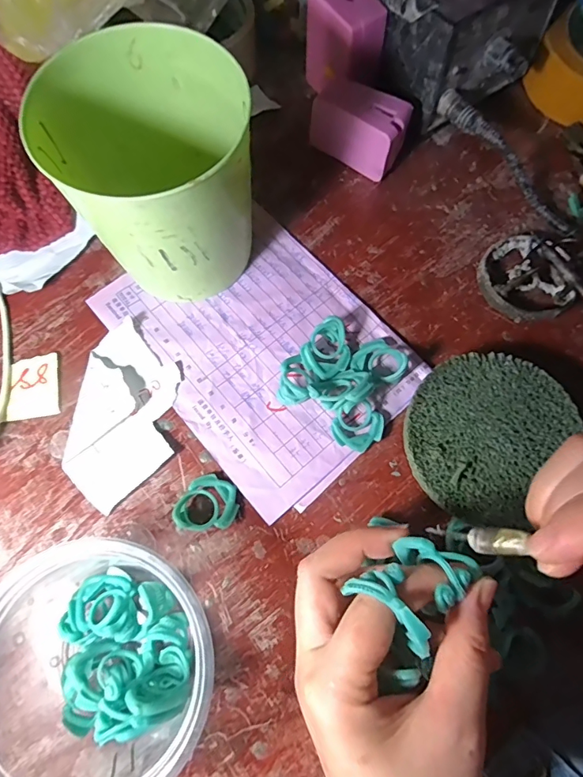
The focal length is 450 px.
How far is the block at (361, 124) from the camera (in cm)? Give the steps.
Opposite edges: (312, 108), (403, 144)
Physical size: about 7.5 cm
Size in pixels = sqrt((403 - 312)^2 + (144 - 108)^2) = 98 px
Distance = focal length * physical size / size in pixels = 450 * 7.5 / 98 = 34.4 cm
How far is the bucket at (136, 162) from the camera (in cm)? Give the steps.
Opposite edges: (162, 24), (164, 300)
Physical size: about 17.5 cm
Size in pixels = sqrt((164 - 162)^2 + (300 - 24)^2) = 276 px
Distance = focal length * physical size / size in pixels = 450 * 17.5 / 276 = 28.5 cm
